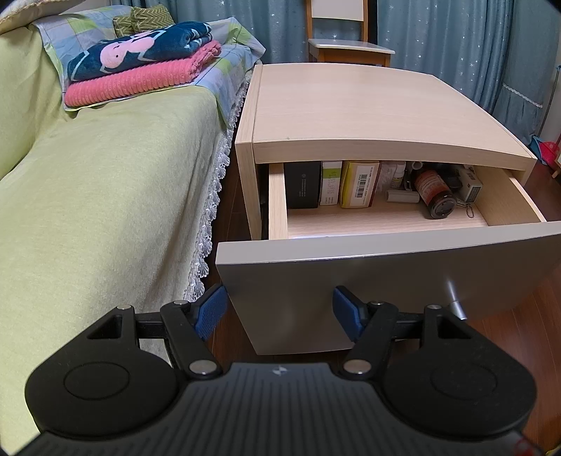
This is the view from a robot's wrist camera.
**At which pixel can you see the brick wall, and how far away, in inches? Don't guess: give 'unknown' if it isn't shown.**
unknown

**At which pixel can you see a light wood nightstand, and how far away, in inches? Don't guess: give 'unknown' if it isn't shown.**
<368, 112>, 10.0 inches

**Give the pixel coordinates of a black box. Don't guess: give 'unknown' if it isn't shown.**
<302, 184>

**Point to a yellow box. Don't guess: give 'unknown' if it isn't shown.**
<361, 189>

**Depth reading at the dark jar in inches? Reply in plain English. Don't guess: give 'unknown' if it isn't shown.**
In camera coordinates, the dark jar has a depth of 11.5 inches.

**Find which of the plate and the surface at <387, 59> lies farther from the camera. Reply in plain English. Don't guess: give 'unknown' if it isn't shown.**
unknown

